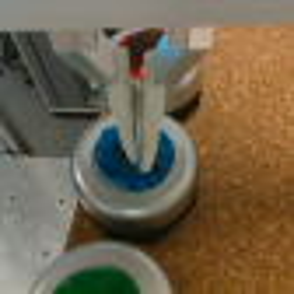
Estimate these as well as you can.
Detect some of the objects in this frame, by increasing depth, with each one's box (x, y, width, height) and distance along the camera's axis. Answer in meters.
- silver bowl: [32, 242, 140, 52]; 0.159 m
- silver bowl: [74, 116, 122, 118]; 0.177 m
- blue beads: [94, 126, 81, 66]; 0.183 m

